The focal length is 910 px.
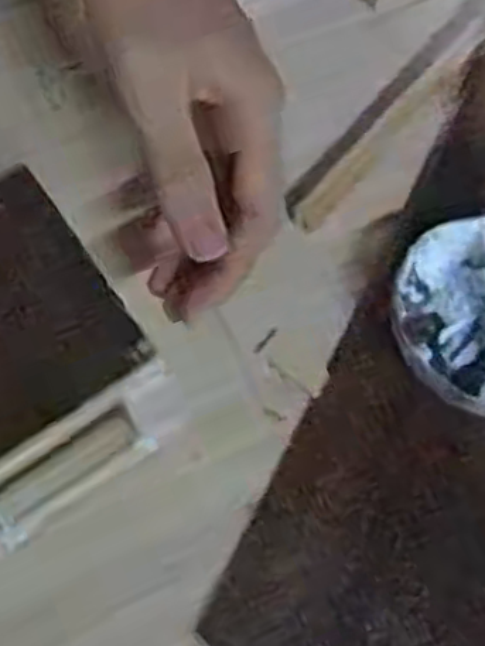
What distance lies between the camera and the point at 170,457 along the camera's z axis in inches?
15.20

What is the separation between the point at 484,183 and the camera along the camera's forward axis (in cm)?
42.9

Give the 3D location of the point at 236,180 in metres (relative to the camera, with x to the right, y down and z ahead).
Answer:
(-0.002, -0.052, 0.327)

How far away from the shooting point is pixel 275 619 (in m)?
0.365

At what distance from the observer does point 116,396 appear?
0.311 metres

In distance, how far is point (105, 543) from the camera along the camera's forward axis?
371 millimetres

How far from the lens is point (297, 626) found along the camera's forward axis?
364 millimetres

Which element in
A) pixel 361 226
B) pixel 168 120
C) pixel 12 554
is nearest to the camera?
pixel 168 120

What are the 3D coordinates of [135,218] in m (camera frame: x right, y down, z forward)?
(-0.052, -0.051, 0.441)

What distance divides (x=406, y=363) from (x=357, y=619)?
105mm

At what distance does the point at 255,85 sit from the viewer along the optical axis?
1.068ft

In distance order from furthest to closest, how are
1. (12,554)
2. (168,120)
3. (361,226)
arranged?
(361,226) > (12,554) > (168,120)

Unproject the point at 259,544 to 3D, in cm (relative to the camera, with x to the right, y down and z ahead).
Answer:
(0.7, 8.8, 37.6)

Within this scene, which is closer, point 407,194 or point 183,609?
point 183,609

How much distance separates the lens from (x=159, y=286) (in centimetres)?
36.7

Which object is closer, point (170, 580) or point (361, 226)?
point (170, 580)

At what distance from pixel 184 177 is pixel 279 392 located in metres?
0.126

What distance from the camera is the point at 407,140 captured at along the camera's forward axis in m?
0.440

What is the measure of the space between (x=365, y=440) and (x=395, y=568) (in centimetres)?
5.2

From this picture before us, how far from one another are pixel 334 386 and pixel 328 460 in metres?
0.032

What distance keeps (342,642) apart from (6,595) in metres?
0.130

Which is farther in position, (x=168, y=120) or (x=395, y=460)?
(x=395, y=460)

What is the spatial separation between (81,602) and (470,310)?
19.9 centimetres
